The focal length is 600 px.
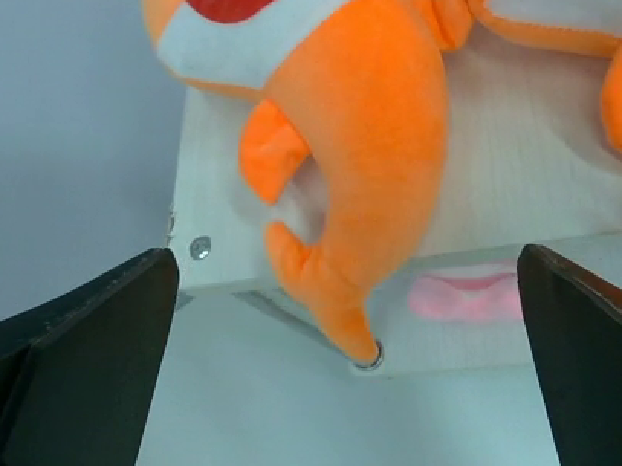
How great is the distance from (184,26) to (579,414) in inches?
8.22

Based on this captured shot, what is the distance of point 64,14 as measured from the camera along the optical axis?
0.41 meters

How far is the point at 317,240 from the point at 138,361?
0.446 ft

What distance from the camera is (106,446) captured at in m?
0.11

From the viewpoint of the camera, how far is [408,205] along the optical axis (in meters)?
0.23

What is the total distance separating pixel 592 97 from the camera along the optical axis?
0.812 ft

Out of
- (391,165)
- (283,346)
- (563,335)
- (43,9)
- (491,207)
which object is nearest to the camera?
(563,335)

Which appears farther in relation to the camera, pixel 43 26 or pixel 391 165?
pixel 43 26

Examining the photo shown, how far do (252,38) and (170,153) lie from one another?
341mm

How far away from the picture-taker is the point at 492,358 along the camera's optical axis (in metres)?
0.50

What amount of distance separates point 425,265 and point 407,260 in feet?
0.05

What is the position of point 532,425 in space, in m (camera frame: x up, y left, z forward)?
(-0.168, -0.194, 0.525)

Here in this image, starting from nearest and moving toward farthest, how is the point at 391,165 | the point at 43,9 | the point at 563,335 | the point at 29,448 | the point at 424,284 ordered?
1. the point at 29,448
2. the point at 563,335
3. the point at 391,165
4. the point at 43,9
5. the point at 424,284

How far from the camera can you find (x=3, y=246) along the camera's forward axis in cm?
54.6

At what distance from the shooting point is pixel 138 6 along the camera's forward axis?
1.429 ft

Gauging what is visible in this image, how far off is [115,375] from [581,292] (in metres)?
0.09

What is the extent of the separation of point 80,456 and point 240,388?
55.6 cm

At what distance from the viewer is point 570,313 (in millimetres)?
112

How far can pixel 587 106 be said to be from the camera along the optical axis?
247 millimetres

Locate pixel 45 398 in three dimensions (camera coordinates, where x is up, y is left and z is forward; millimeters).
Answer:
(-24, 39, 92)

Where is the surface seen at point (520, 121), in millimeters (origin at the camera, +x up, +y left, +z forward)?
(49, -93, 256)

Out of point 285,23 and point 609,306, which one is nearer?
point 609,306

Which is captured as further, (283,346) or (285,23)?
(283,346)
